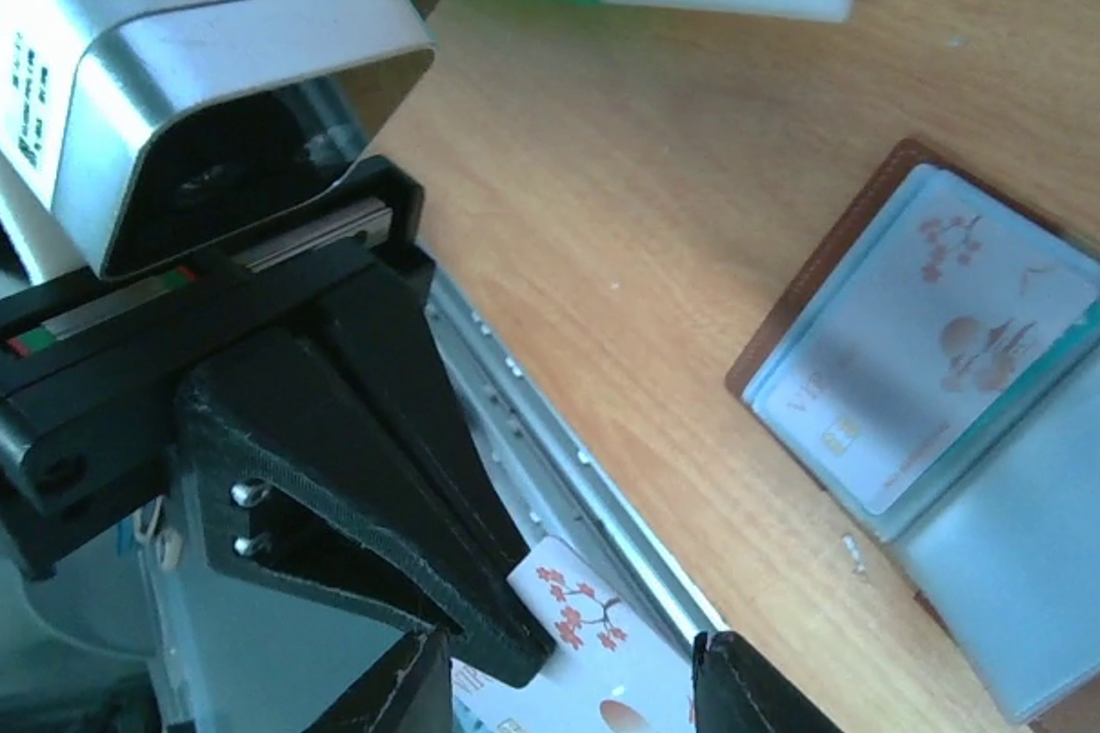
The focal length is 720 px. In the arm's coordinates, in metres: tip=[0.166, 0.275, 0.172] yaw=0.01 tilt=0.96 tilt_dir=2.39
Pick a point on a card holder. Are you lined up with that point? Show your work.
Card holder: pixel (1006, 510)
Spot straight below the gripper: (962, 588)
Gap right in the image ≈ 0.013 m
Gap up in the image ≈ 0.021 m
Image right, in the arm's axes = (cos(yaw), sin(yaw)) = (cos(0.01), sin(0.01)) = (1.000, 0.010)
Image up, in the arm's axes = (-sin(yaw), cos(yaw)) = (-0.010, 1.000)
Move = gap right * image right + gap up * image up = 0.013 * (1.000, 0.010) + 0.021 * (-0.010, 1.000) = (0.013, 0.021) m
Target = tip + move = (0.166, 0.275) + (0.013, 0.021) = (0.179, 0.296) m
Distance to move = sqrt(0.013^2 + 0.021^2) = 0.025 m
Lined up (within 0.02 m)? 0.025 >= 0.02, so no
